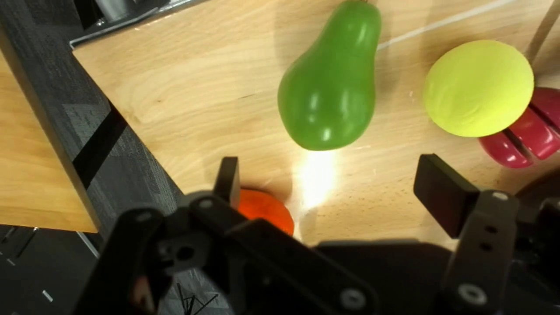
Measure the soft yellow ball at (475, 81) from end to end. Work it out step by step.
True size ≈ 5.8 cm
Edges: (461, 45), (496, 132)
Apparent size = √((496 - 461)² + (132 - 45)²) = 94 px
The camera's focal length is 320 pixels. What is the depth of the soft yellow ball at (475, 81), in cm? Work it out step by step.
Distance = focal length × true size / apparent size = 320 × 5.8 / 94 = 19.7 cm
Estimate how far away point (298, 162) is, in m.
0.299
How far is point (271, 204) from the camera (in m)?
0.301
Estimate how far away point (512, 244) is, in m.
0.087
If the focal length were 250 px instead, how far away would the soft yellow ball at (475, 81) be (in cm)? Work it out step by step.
Distance = focal length × true size / apparent size = 250 × 5.8 / 94 = 15.4 cm
